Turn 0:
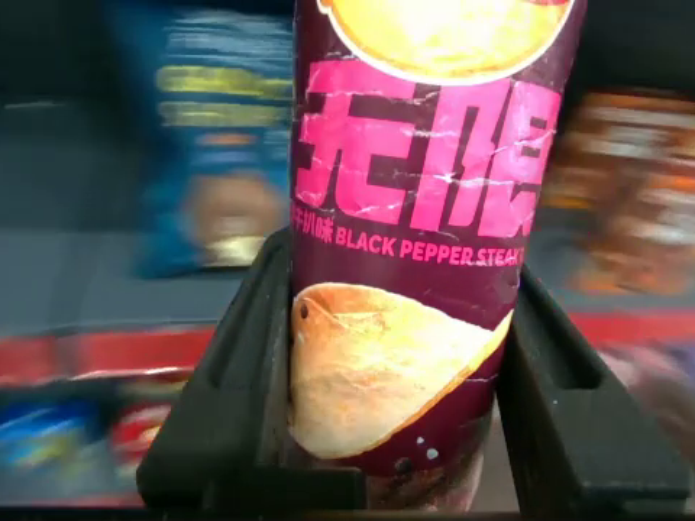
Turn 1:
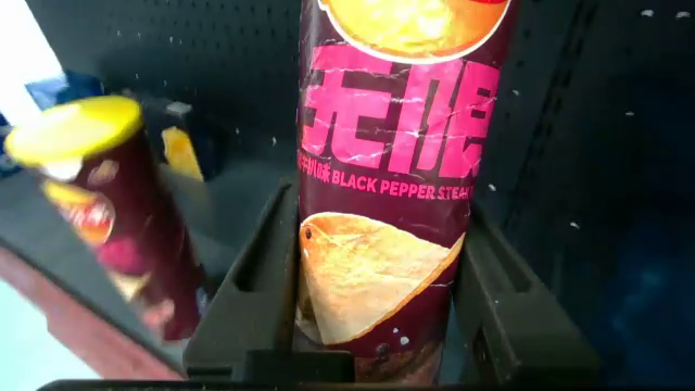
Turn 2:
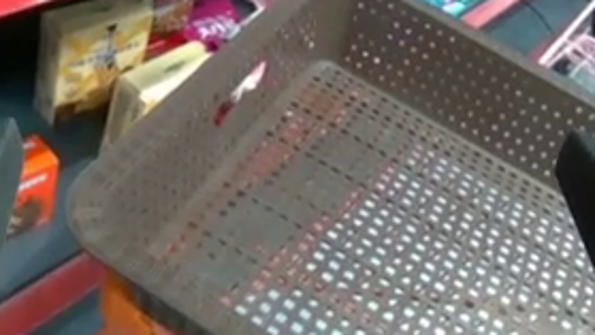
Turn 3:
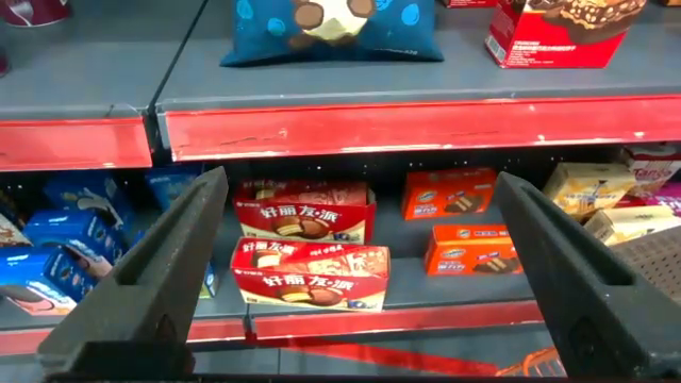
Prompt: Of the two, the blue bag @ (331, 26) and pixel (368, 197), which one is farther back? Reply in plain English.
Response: Given the blue bag @ (331, 26) and pixel (368, 197), the farther one from the lens is pixel (368, 197).

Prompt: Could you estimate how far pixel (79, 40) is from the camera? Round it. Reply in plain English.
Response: In this image, the depth of pixel (79, 40) is roughly 34 cm.

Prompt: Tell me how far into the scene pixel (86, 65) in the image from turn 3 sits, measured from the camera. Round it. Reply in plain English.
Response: The depth of pixel (86, 65) in the image from turn 3 is 32 cm.

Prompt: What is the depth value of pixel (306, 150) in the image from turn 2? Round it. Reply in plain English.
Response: The distance from the camera to pixel (306, 150) in the image from turn 2 is 51 cm.

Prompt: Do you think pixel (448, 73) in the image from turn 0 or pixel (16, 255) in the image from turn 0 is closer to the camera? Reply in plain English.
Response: Looking at pixel (448, 73) in the image from turn 0 and pixel (16, 255) in the image from turn 0, the camera sits closer to pixel (448, 73) in the image from turn 0.

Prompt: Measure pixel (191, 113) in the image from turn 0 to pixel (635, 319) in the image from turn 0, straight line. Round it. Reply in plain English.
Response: Pixel (191, 113) in the image from turn 0 and pixel (635, 319) in the image from turn 0 are 53 cm apart.

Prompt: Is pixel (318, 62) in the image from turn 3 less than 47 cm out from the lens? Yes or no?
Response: Yes.

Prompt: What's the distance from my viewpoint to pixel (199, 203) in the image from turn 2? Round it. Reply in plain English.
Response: Relative to the camera, pixel (199, 203) in the image from turn 2 sits at a depth of 45 cm.

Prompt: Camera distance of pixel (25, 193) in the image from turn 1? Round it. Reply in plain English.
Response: By my estimate, pixel (25, 193) in the image from turn 1 is 54 cm from the camera.

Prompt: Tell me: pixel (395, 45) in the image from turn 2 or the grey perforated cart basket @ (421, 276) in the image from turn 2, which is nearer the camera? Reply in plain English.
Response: Checking pixel (395, 45) in the image from turn 2 against the grey perforated cart basket @ (421, 276) in the image from turn 2, the one with less depth is the grey perforated cart basket @ (421, 276) in the image from turn 2.

